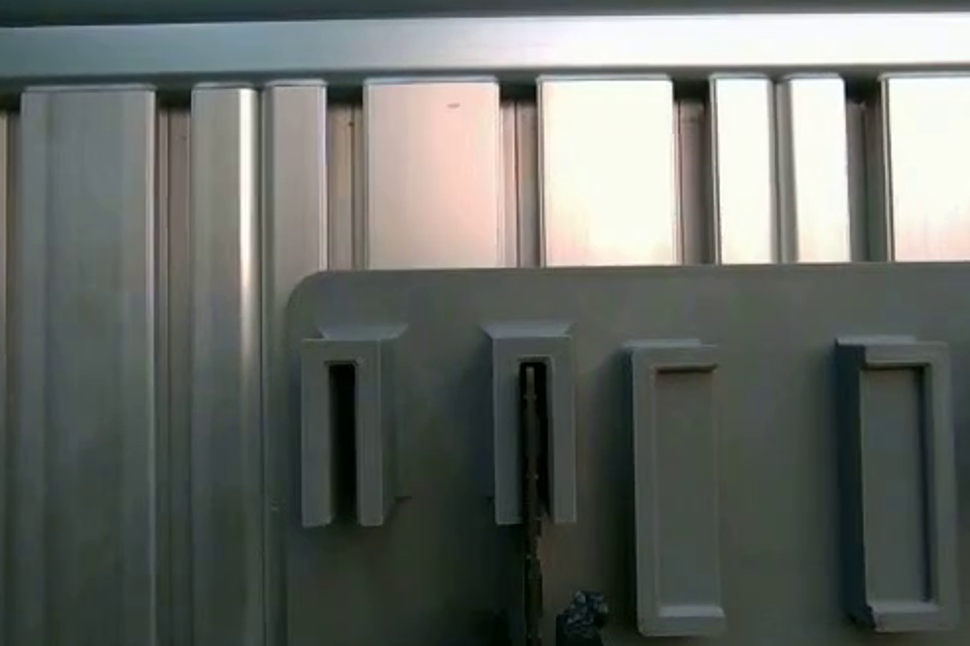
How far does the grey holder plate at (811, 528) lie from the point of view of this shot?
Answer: About 6.6 in.
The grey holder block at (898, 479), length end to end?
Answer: About 2.3 in.
